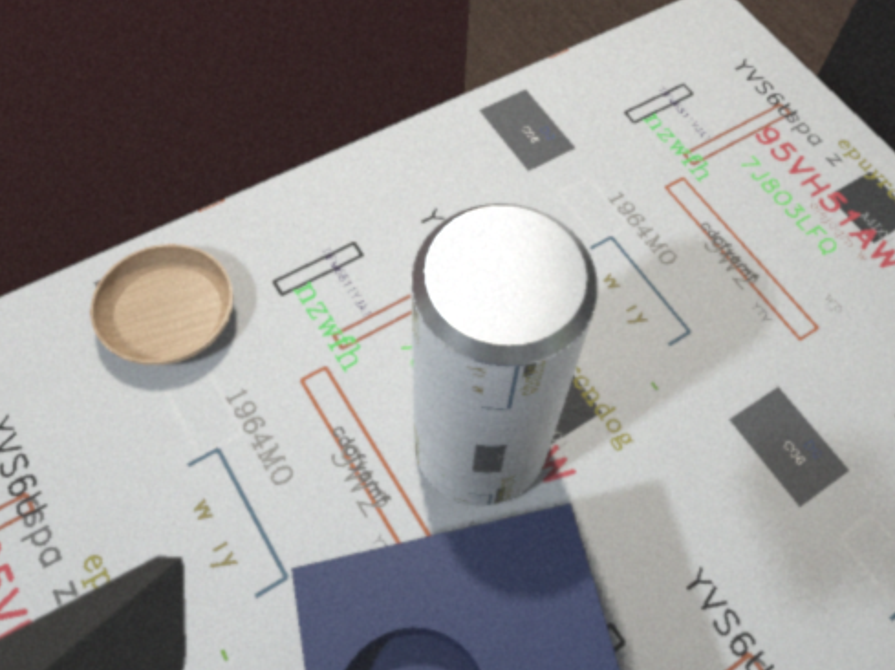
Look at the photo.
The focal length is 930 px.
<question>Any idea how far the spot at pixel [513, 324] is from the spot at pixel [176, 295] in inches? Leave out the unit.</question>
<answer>7.9</answer>
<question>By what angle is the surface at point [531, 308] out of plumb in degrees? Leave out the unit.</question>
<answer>90</answer>
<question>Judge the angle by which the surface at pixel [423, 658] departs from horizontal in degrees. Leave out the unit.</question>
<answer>0</answer>
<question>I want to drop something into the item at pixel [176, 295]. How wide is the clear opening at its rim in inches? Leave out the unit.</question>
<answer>2.1</answer>
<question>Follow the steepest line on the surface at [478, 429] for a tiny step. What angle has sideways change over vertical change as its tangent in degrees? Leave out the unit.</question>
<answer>0</answer>
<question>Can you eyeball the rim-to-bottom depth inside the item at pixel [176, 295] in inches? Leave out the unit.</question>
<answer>0.4</answer>
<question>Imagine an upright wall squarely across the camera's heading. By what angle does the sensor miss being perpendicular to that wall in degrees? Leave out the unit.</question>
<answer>27</answer>
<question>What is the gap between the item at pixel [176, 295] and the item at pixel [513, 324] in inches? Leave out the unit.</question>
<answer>3.5</answer>
